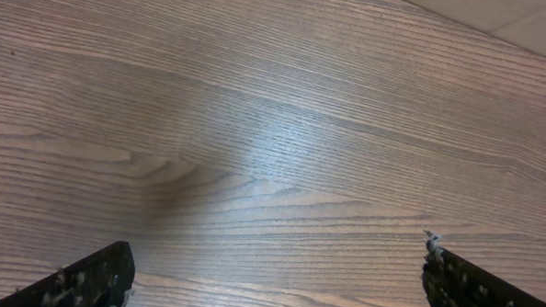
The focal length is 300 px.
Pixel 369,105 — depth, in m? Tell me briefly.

Pixel 369,105 has a depth from the camera of 0.368 m.

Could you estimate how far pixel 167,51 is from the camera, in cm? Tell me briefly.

From where the picture was taken, pixel 167,51 is about 31.8 cm away.

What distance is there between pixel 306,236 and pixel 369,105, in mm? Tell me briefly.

Measured point to point, pixel 306,236 and pixel 369,105 are 179 mm apart.

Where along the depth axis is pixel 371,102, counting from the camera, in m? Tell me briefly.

From the viewpoint of this photo, pixel 371,102 is 0.368 m away.

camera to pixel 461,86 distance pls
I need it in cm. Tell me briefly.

From where the picture was taken, pixel 461,86 is about 39.4 cm away.

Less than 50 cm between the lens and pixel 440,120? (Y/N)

Y

